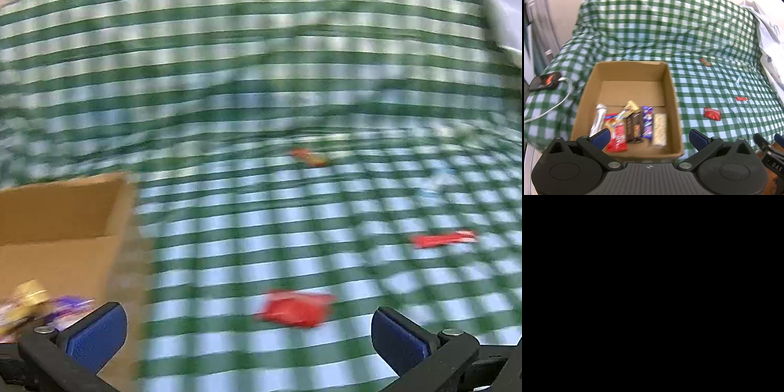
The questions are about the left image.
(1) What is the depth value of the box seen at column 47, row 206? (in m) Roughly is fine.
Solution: 0.52 m
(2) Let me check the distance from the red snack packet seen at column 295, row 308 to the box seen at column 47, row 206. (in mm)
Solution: 383 mm
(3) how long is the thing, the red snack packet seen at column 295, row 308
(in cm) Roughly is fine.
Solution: 8 cm
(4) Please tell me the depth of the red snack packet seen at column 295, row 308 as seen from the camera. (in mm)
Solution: 436 mm
